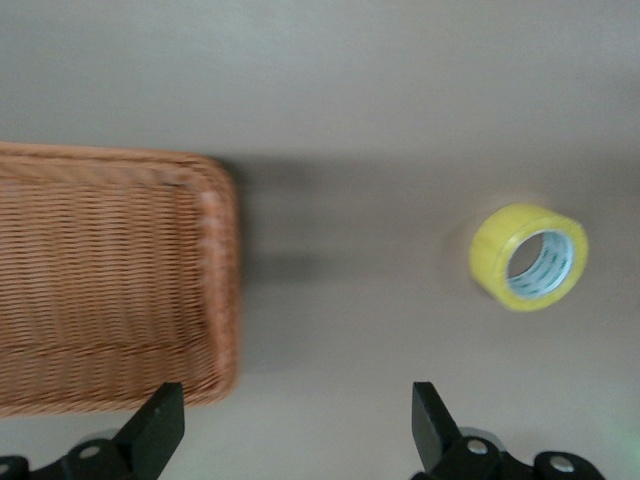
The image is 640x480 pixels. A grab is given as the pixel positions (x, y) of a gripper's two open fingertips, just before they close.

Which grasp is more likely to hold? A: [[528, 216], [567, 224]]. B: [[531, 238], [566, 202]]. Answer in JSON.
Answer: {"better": "B", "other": "too_narrow"}

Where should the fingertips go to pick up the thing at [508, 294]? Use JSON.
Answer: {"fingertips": [[487, 302], [509, 273]]}

